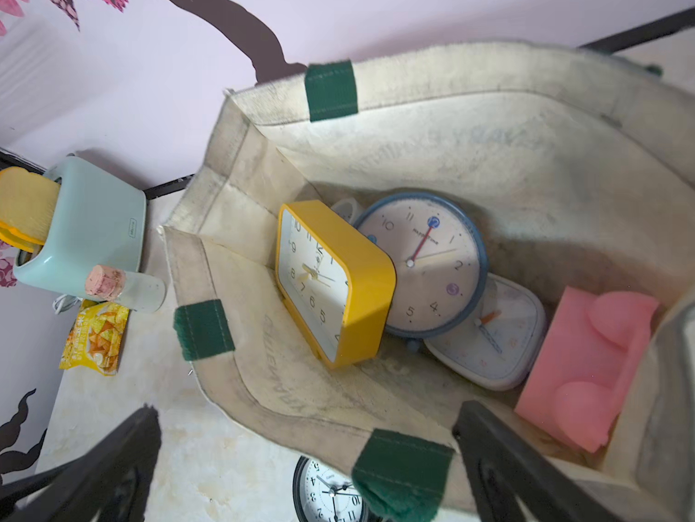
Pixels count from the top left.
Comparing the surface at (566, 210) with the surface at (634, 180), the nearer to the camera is the surface at (634, 180).
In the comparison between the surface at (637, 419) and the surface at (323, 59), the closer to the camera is the surface at (637, 419).
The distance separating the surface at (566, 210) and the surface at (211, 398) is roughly 11 inches.
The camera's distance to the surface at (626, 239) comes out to 8 inches.
